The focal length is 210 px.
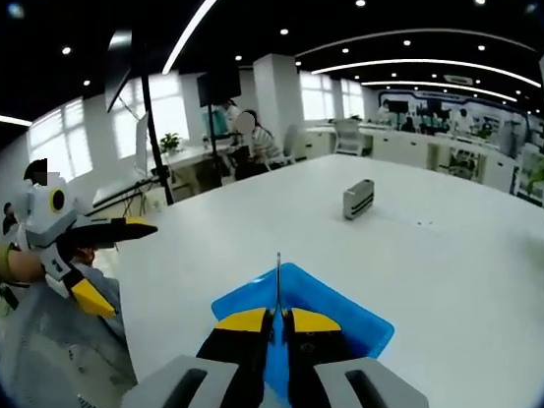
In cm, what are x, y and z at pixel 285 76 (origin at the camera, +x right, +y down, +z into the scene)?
(26.2, -255.8, 357.8)

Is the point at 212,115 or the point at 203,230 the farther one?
the point at 212,115

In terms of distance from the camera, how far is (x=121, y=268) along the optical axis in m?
0.362

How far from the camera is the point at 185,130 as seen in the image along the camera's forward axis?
12.807 feet

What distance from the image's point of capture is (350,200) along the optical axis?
0.437m

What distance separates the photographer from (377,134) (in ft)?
7.802

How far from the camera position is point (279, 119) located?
3793 millimetres

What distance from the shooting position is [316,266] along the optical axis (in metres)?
0.329

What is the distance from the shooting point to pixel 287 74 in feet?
11.802

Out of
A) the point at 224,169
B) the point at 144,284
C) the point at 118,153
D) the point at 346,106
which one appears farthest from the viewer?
the point at 346,106

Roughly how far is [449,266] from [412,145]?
2.374 metres

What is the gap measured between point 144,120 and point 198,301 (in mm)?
723

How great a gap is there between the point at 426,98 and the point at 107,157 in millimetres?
7450

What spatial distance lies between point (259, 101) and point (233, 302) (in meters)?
4.391

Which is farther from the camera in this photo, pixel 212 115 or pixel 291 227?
pixel 212 115

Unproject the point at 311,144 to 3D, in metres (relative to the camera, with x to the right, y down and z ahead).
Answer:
(0.684, -1.052, 3.484)

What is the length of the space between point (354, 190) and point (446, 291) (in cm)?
29.8

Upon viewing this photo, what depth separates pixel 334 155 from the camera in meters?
1.168

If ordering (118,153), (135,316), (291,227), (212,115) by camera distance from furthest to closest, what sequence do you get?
(118,153), (212,115), (291,227), (135,316)

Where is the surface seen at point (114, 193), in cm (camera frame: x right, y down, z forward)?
(-56.6, -4.3, 59.0)

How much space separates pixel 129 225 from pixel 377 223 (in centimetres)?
47.0

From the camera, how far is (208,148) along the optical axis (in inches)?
92.15

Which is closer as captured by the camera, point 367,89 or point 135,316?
point 135,316
